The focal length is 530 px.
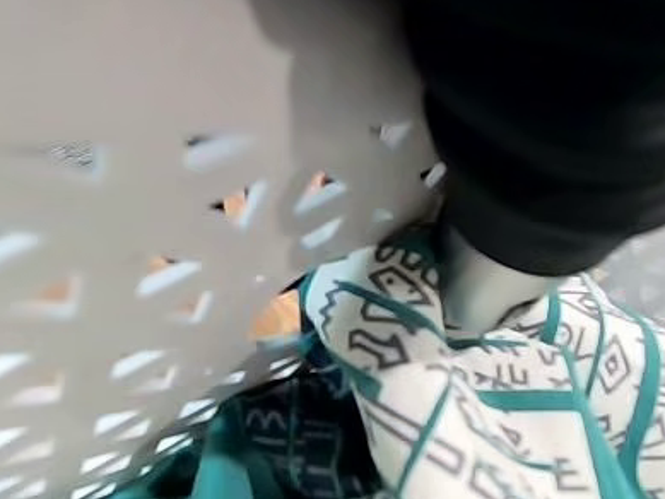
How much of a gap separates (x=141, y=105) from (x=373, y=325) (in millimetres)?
54

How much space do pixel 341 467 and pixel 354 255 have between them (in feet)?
0.124

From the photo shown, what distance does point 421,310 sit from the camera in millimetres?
85

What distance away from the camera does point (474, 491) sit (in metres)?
0.089

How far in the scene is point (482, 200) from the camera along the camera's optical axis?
7.1cm

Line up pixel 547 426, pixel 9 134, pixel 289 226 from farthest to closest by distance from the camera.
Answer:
1. pixel 547 426
2. pixel 289 226
3. pixel 9 134

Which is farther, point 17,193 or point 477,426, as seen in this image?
point 477,426

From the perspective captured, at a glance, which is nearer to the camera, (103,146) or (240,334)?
(103,146)

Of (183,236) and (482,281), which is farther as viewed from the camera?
(482,281)

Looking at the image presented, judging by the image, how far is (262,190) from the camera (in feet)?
0.203

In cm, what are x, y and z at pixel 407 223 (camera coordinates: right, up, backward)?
(1.2, 0.4, -8.2)

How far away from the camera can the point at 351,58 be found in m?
0.054

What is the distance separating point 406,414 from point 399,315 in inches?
0.64

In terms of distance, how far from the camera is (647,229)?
0.072 meters

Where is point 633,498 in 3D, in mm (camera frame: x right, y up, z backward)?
(55, -46, -101)

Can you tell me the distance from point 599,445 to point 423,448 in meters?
0.035

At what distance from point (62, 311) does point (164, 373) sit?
26mm

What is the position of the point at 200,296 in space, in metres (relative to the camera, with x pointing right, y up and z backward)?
(-0.018, -0.006, -0.072)

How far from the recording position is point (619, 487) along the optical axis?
100 mm

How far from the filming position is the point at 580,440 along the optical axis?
0.098m

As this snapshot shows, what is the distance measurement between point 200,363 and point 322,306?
2.1 centimetres

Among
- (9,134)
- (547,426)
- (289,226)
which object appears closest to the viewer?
(9,134)

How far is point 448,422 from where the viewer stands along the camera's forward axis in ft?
0.288
